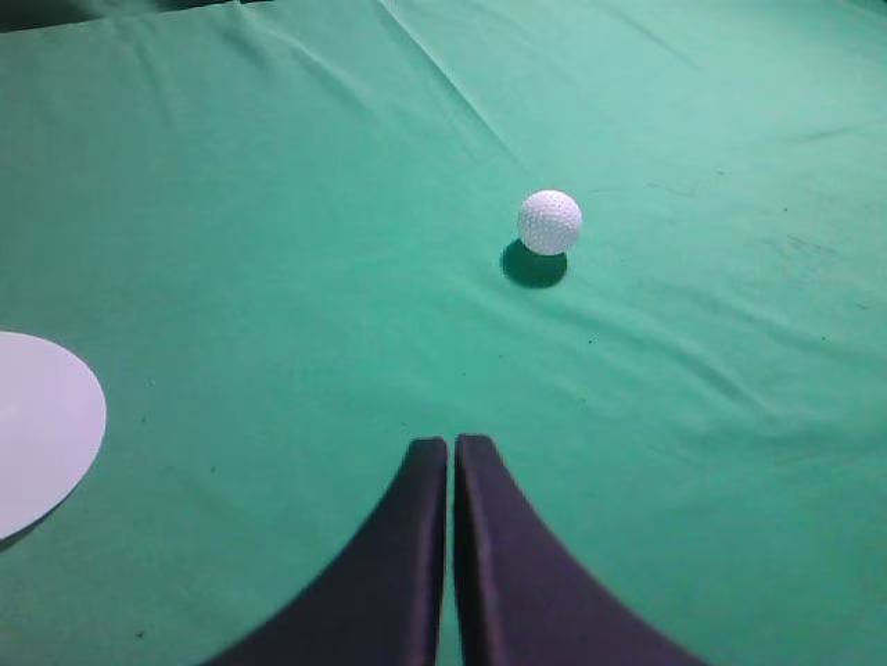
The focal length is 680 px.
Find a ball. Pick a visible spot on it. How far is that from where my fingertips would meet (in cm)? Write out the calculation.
Where the fingertips would meet: pixel (456, 488), depth ≈ 12.0 cm
Ball: pixel (549, 221), depth ≈ 40.7 cm
Ahead = object depth − fingertip depth = 40.7 − 12.0 = 28.7 cm
Right of the fingertips ≈ 6.1 cm
Down from the fingertips ≈ -8.4 cm
Straight-line distance = √(ahead² + right² + down²) = √(28.7² + 6.1² + (-8.4)²) = 30.5 cm
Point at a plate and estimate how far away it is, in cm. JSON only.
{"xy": [43, 425], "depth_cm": 32.0}
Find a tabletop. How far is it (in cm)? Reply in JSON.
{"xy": [276, 207], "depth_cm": 44.6}
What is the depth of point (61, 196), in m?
0.436
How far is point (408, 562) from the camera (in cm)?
7.8
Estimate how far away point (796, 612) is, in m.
0.295
